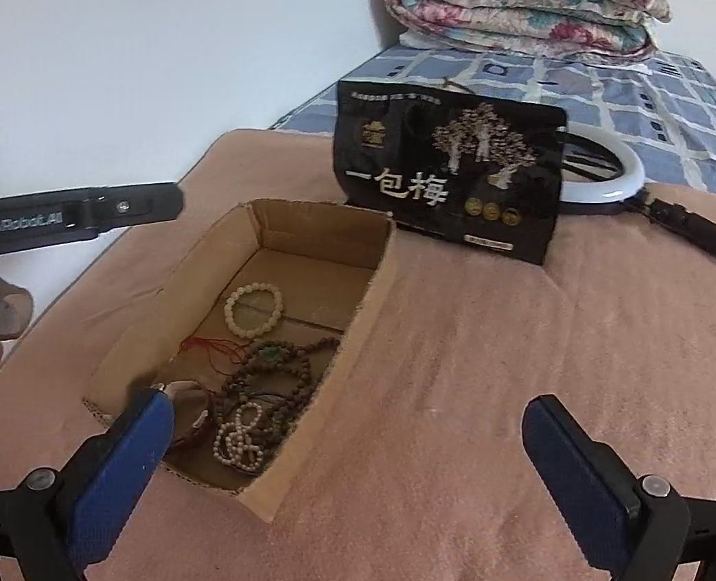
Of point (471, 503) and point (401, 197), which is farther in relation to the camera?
point (401, 197)

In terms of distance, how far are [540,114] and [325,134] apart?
431 millimetres

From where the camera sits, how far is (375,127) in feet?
1.316

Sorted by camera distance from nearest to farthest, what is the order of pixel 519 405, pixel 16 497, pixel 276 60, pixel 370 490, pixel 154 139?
pixel 16 497
pixel 370 490
pixel 519 405
pixel 154 139
pixel 276 60

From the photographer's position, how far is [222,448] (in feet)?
0.923

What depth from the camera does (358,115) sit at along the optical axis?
0.404 metres

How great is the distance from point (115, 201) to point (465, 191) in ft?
1.028

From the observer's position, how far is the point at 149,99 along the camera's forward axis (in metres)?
0.504

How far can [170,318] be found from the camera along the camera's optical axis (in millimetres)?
348

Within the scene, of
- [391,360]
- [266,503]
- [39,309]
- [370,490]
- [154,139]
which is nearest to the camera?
[266,503]

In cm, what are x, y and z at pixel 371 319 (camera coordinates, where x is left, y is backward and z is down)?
(-1.1, -34.4, 2.4)

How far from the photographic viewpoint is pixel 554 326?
330 millimetres

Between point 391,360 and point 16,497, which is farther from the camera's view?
point 391,360

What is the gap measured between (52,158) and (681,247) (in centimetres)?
74.2

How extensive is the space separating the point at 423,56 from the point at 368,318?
89.6 centimetres

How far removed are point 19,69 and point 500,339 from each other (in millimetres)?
580

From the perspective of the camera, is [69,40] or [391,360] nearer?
[391,360]

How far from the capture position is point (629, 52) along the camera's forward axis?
77.0cm

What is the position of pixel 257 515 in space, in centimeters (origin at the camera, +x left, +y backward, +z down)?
(6.1, -23.1, 14.1)

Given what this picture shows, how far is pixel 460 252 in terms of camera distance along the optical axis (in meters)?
0.408

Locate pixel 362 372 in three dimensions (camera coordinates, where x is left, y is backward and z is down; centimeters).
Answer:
(-0.3, -32.6, 6.4)

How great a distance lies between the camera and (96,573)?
0.219 m

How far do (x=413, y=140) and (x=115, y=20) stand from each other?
42.7 cm
